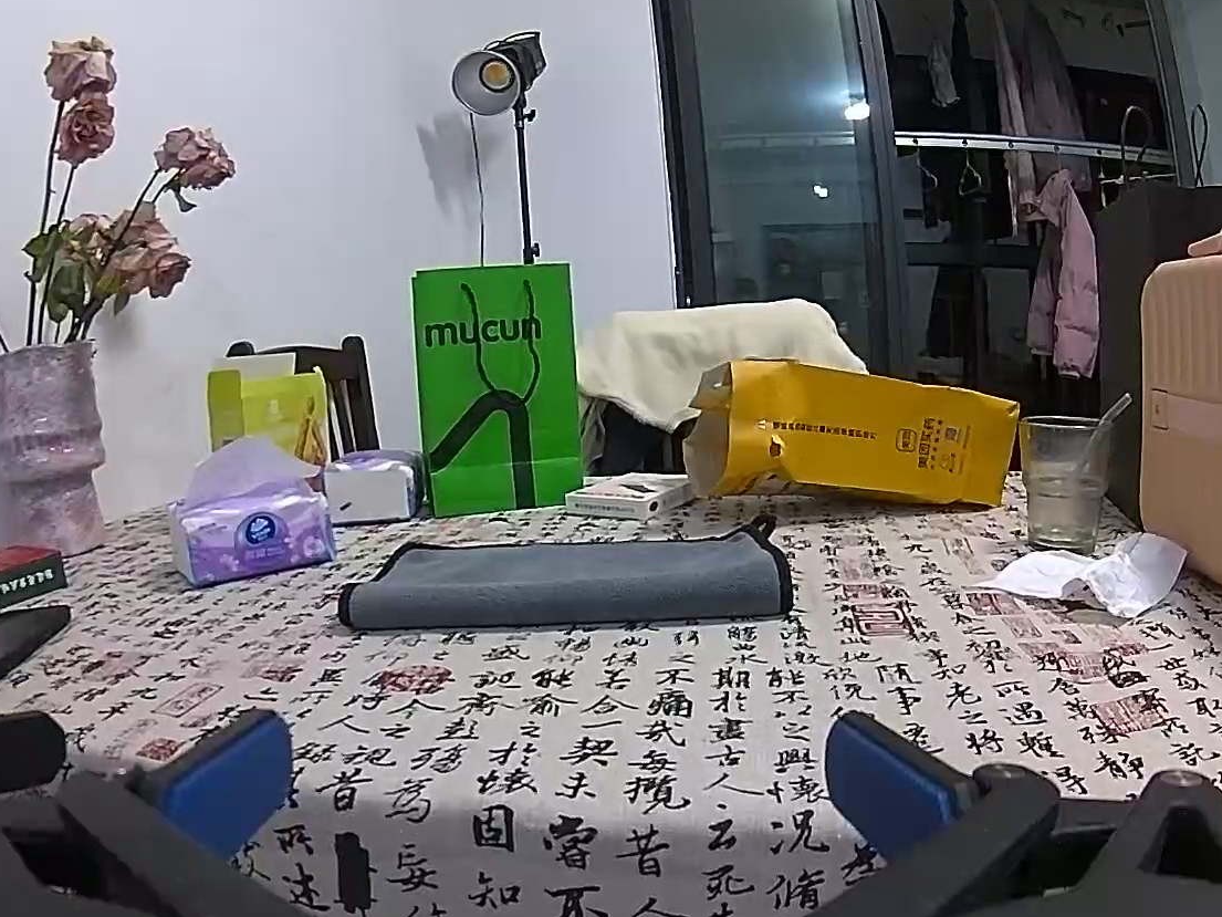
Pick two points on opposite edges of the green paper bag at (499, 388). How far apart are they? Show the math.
True span ~ 17.6 cm
Endpoints: (418, 394), (575, 384)
Apparent span = sqrt((575 - 418)**2 + (394 - 384)**2) = 157 px
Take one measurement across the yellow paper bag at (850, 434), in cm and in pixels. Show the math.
True span ~ 11.1 cm
Endpoints: (849, 487), (853, 371)
Apparent span = sqrt((853 - 849)**2 + (487 - 371)**2) = 116 px
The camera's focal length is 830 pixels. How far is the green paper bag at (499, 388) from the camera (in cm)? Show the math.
Depth = focal length * true span / apparent span = 830 * 17.6 / 157 = 93.0 cm
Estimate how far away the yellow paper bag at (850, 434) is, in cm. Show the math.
Depth = focal length * true span / apparent span = 830 * 11.1 / 116 = 79.4 cm
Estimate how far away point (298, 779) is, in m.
0.342
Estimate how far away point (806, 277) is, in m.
2.324
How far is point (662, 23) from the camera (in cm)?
217.4
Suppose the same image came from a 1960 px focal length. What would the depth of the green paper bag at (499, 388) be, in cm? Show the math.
Depth = focal length * true span / apparent span = 1960 * 17.6 / 157 = 219.7 cm
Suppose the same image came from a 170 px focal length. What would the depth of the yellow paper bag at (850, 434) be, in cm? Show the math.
Depth = focal length * true span / apparent span = 170 * 11.1 / 116 = 16.3 cm
